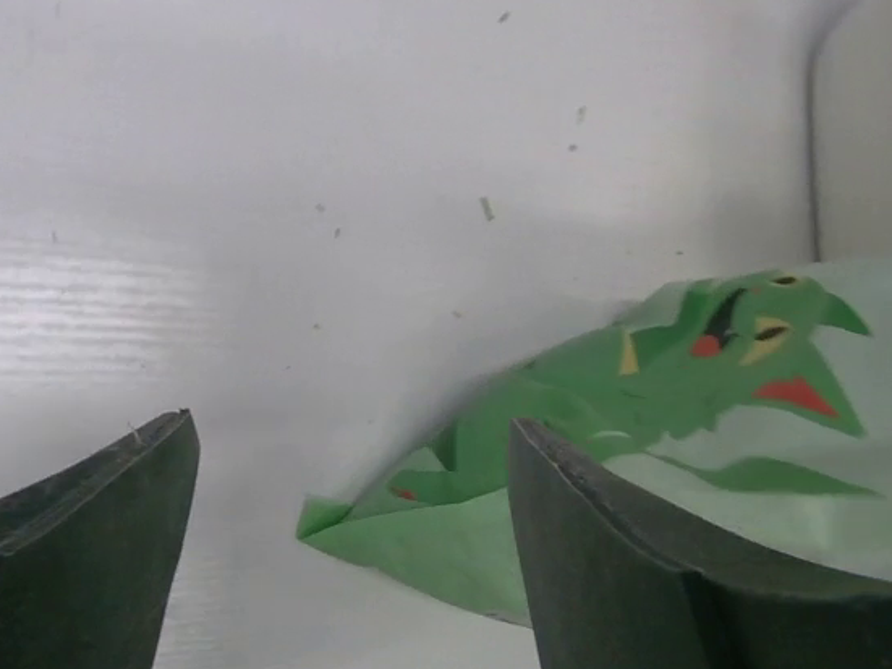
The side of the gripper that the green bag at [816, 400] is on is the right.
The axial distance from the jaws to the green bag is 4.8 cm.
